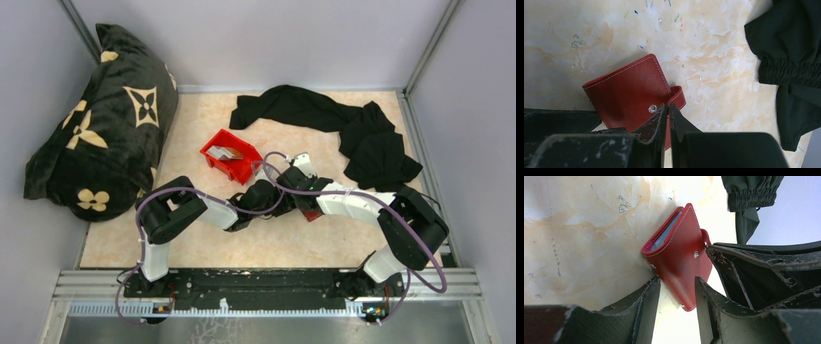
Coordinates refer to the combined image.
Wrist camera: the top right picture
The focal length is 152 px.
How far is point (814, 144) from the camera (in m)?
0.345
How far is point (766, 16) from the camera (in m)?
0.191
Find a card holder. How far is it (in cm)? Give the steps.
Pixel: (625, 94)
Edges: (597, 112), (666, 80)
Apparent span = √((666 − 597)² + (112 − 80)²) = 76 px
Physical span ≈ 7.2 cm
Distance = focal length × physical span / apparent span = 152 × 7.2 / 76 = 14.4 cm
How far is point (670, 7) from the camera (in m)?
0.163
